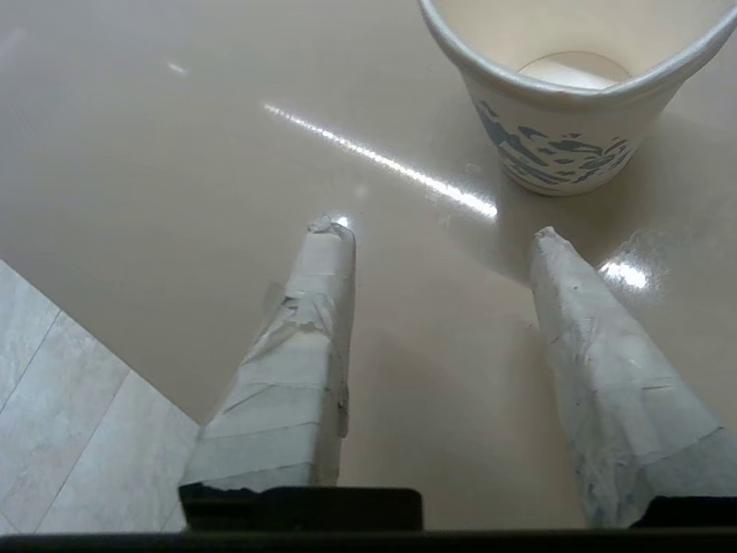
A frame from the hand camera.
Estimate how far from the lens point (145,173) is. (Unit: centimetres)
Approximately 25.3 cm.

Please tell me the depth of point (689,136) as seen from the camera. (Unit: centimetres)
The depth is 16.1 cm.

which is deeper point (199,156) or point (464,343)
Point (199,156) is further.

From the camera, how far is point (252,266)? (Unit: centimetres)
It's about 21.8 cm away.

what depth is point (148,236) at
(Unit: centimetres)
Around 24.3 cm.

